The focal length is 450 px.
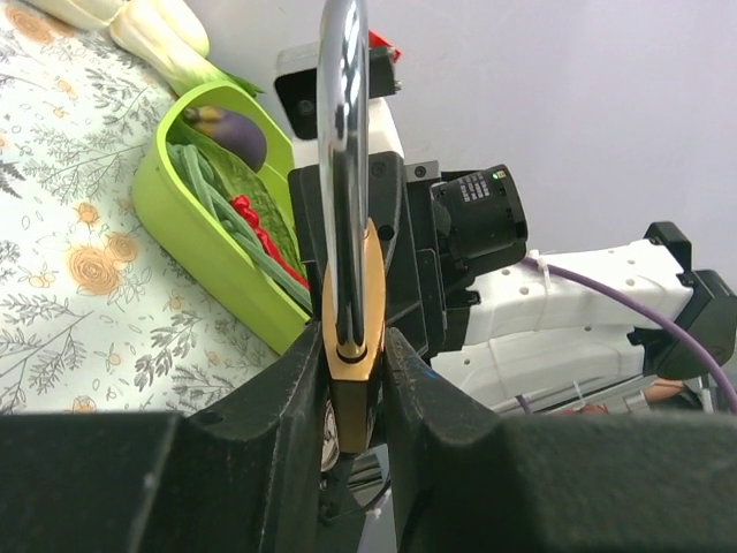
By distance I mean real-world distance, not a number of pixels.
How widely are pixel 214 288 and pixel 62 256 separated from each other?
13.7 centimetres

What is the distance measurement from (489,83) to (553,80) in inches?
3.26

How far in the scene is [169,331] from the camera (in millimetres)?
400

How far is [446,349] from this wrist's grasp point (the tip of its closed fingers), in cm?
23.1

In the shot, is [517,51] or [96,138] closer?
[96,138]

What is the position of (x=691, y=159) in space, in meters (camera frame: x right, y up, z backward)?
(0.453, 0.165, -0.609)

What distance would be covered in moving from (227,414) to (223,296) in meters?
0.40

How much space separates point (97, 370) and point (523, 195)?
0.59 m

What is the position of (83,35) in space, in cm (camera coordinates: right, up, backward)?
(-30.2, 26.9, -48.9)

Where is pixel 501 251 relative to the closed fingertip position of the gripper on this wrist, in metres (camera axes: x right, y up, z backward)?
(0.098, 0.038, -0.158)

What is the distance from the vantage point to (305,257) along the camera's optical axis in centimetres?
23.9

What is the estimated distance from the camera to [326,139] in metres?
0.08

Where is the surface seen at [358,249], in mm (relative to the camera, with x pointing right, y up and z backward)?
(0, 6, -91)

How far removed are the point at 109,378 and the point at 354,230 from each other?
0.32 meters

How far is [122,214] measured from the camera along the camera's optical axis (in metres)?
0.42

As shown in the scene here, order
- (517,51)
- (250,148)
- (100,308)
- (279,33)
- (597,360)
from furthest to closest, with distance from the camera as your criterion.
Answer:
(279,33) → (517,51) → (250,148) → (597,360) → (100,308)

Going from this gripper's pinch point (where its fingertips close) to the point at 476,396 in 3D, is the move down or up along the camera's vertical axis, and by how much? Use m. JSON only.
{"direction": "down", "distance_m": 0.098}

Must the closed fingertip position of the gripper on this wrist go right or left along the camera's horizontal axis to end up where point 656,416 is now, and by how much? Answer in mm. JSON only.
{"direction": "right", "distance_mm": 24}

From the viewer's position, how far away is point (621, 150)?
2.038 feet

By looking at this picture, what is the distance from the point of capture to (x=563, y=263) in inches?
14.79

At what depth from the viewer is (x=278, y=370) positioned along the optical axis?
0.335ft

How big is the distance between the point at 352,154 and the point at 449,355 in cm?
40.5

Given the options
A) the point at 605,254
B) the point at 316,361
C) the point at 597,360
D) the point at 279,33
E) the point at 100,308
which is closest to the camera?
the point at 316,361

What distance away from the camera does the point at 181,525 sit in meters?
0.03

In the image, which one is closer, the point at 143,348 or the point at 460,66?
the point at 143,348

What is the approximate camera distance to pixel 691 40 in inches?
21.94

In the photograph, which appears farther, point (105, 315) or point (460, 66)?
point (460, 66)
